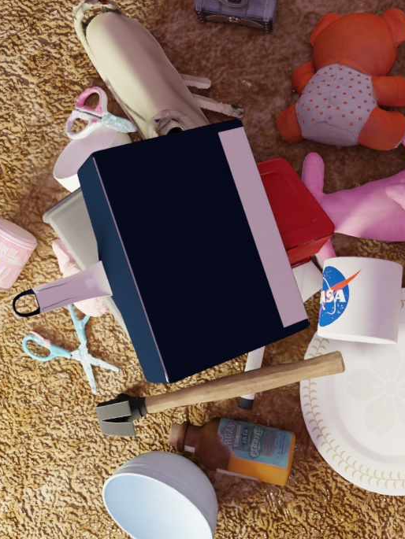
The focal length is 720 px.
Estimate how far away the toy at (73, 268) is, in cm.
91.6
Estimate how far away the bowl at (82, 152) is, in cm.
91.1
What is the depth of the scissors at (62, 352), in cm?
96.0
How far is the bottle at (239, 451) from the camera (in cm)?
91.3
